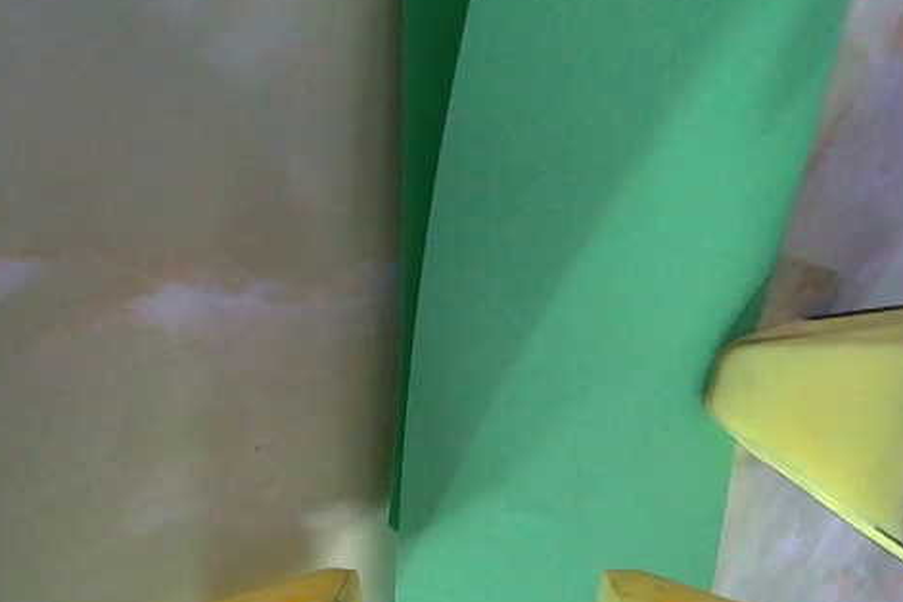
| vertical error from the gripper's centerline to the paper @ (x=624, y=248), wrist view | up 1 inch |
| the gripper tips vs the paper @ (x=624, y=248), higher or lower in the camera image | lower |
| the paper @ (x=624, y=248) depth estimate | 5 inches |
